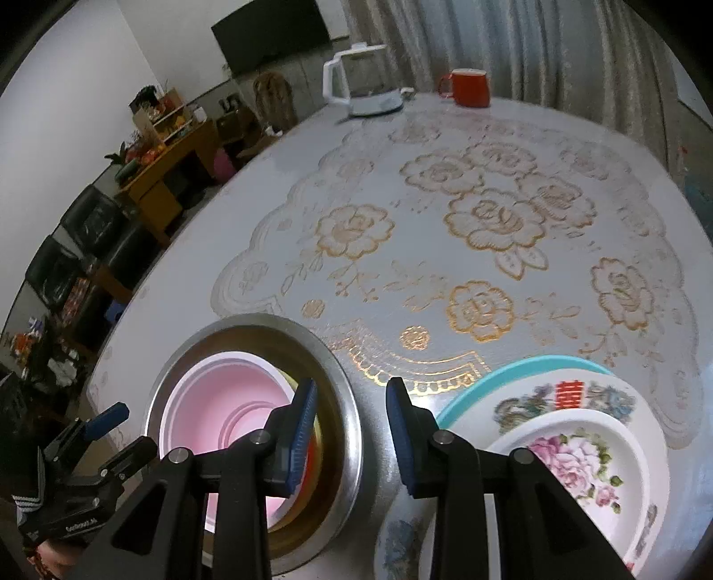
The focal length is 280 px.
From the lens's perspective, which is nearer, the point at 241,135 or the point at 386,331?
the point at 386,331

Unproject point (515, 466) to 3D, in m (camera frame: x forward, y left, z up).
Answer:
(0.060, -0.049, -0.045)

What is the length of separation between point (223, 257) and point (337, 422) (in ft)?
0.922

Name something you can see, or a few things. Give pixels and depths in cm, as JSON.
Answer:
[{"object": "basin", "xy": [343, 402], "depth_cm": 13.5}, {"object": "teal plate", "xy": [526, 366], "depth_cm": 15.3}]

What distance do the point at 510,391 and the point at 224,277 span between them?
0.307 meters

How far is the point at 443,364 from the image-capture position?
18.6 centimetres

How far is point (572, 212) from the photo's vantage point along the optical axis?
0.742 feet

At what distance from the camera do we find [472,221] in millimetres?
253

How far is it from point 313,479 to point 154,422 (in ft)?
0.451

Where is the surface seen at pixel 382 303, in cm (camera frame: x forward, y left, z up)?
(22.7, -2.7, 0.7)

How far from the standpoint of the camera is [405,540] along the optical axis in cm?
10.1

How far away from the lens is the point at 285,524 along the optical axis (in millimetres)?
114

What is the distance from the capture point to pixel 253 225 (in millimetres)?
347

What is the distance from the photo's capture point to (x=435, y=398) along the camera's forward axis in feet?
0.572

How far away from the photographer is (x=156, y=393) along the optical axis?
0.170m

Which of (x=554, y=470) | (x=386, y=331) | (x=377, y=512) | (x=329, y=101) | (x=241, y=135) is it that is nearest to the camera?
(x=554, y=470)

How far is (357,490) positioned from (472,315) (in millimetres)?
152

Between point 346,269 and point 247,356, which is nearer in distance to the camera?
point 247,356
